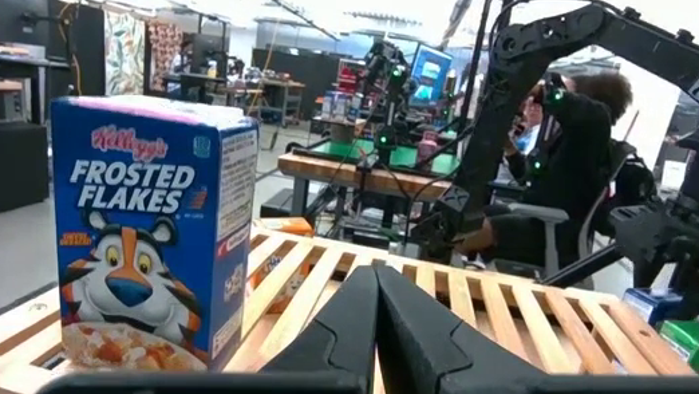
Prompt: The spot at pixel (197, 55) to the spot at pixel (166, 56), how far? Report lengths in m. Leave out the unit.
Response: 0.32

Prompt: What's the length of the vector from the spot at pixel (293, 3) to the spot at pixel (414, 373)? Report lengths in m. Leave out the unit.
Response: 5.11

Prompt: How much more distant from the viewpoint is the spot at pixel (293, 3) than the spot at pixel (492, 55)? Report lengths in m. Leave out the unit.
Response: 4.09

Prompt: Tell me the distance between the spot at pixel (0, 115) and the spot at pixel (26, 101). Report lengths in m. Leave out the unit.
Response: 0.23

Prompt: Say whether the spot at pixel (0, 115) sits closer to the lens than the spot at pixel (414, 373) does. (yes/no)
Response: no

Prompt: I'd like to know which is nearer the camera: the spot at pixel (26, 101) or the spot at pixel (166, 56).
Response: spot at pixel (26, 101)

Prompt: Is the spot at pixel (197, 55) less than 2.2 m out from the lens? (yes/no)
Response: no

